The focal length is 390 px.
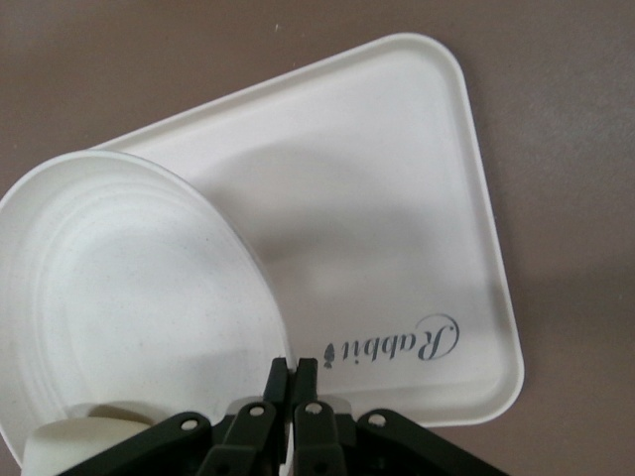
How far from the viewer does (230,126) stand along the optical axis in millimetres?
246

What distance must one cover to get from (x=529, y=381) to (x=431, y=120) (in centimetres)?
15.7

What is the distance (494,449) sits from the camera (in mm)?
226

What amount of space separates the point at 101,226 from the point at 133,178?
0.105 ft

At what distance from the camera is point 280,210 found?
24.3 centimetres

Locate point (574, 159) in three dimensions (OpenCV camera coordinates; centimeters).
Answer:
(13.1, -4.1, 19.5)

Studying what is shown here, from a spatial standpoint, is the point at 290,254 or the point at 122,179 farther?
the point at 290,254

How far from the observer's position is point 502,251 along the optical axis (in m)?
0.211

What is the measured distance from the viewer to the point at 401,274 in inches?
8.89

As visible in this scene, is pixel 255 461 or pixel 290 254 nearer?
pixel 255 461

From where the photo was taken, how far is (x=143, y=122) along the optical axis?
10.63 inches

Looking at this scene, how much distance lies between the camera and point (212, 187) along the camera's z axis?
0.255 meters

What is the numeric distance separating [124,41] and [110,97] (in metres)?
0.040

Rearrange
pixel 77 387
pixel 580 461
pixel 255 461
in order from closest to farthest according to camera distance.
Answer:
1. pixel 255 461
2. pixel 77 387
3. pixel 580 461

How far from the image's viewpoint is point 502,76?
20.1cm

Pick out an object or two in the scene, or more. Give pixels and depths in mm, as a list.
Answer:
- tray (397,219): 222 mm
- bun (69,444): 180 mm

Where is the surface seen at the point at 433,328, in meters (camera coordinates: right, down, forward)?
(0.066, 0.052, 0.224)

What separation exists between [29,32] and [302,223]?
0.861ft
